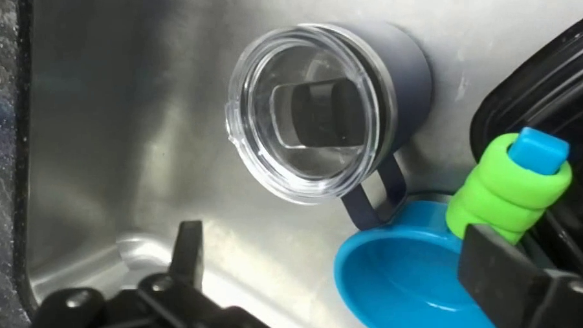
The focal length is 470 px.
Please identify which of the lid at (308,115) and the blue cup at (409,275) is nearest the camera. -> the lid
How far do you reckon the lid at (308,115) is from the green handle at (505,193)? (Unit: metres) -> 0.100m
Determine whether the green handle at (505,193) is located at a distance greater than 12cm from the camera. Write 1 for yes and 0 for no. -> 1
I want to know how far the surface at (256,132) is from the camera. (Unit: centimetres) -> 26.6cm
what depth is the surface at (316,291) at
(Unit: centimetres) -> 40.3cm
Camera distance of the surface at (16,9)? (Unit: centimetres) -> 27.6cm
